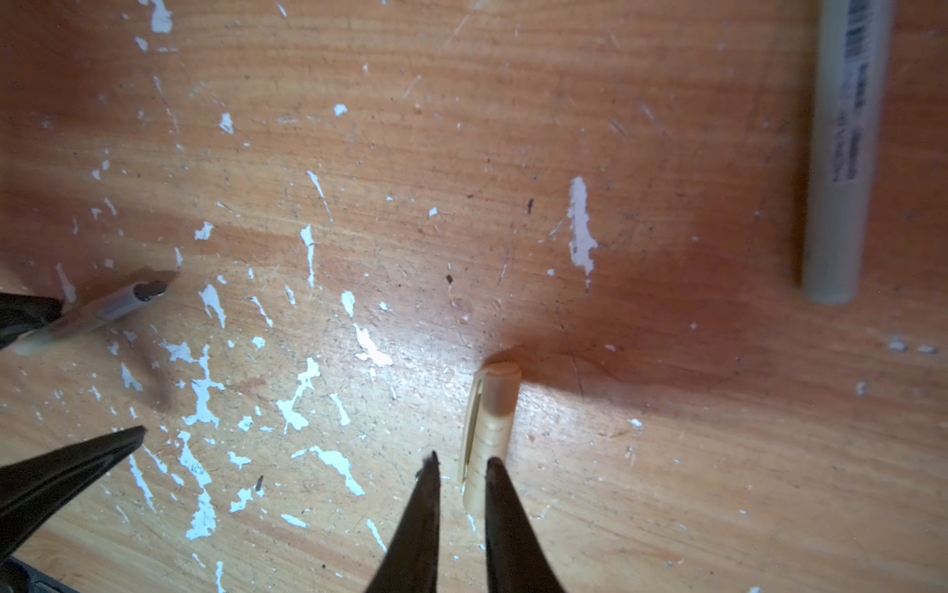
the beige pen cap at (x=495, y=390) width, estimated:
1.7 centimeters.
